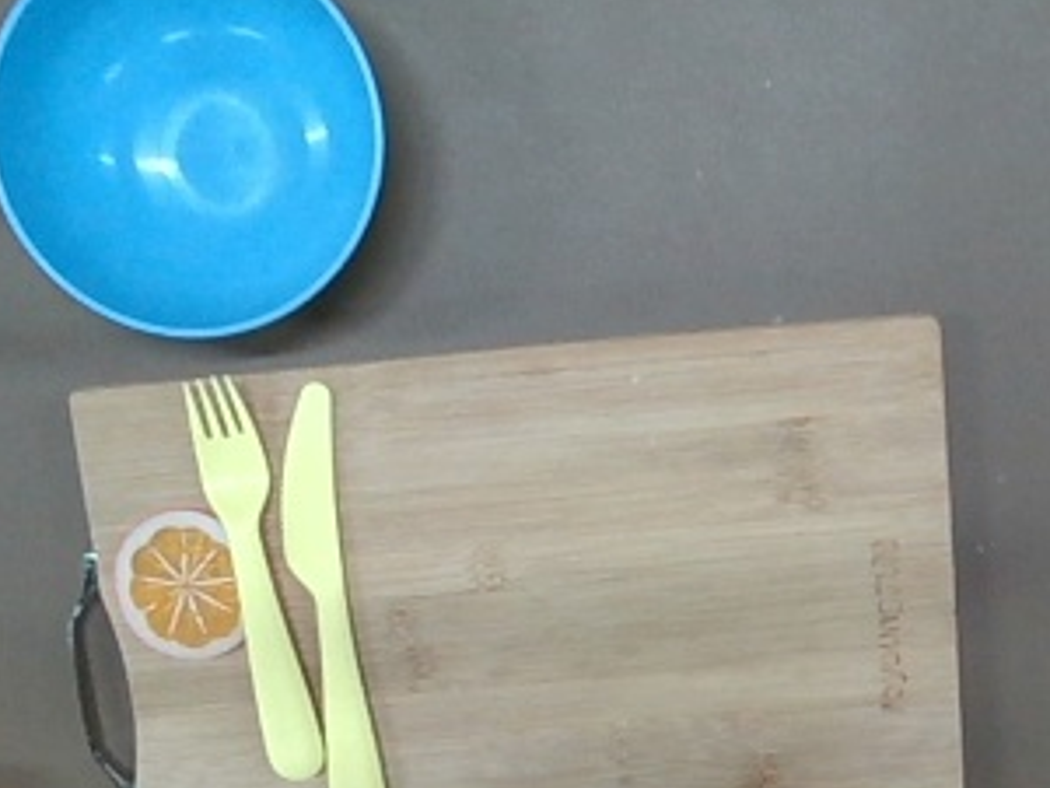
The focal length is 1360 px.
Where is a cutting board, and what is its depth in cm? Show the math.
Position in the image: (596, 632)
Edge pixels: (127, 680), (953, 610)
Apparent size = √((953 - 127)² + (680 - 610)²) = 829 px
Actual size ≈ 32.3 cm
Distance = focal length × actual size / apparent size = 1360 × 32.3 / 829 = 53.0 cm
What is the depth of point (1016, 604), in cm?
54.1
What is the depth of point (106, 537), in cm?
51.8
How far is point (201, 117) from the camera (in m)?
0.49
